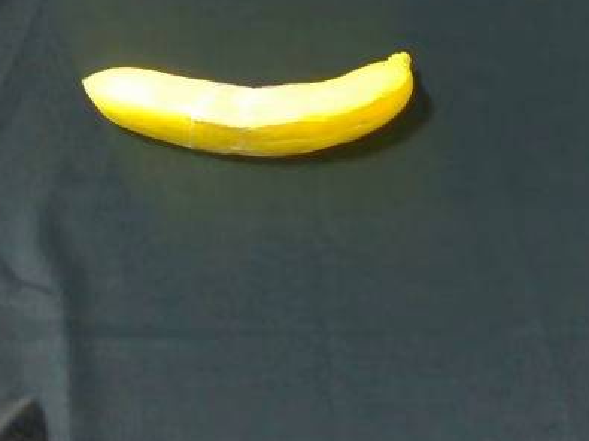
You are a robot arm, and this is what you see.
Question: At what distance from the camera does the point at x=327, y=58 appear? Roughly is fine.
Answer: 56cm

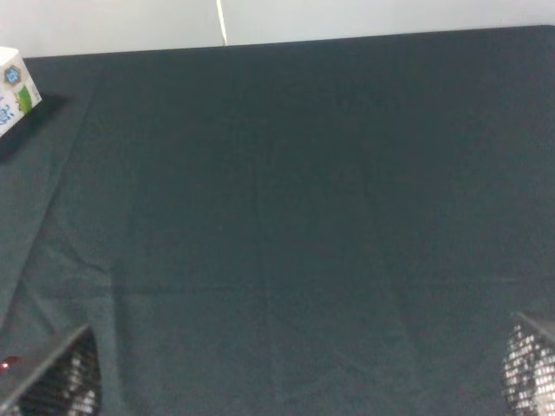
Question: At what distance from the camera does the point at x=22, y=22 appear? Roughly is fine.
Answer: 66cm

